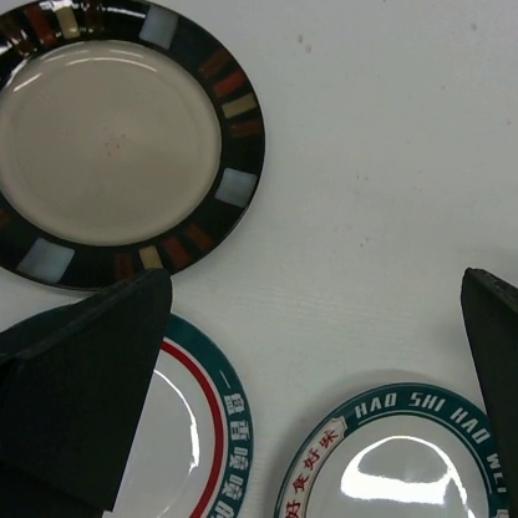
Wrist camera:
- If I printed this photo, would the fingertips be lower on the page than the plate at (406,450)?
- No.
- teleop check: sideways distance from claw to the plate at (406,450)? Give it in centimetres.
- 6.1 centimeters right.
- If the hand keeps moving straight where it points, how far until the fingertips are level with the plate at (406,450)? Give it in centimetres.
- 1.8 centimeters.
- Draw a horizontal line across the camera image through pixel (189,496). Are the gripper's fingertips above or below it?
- Above.
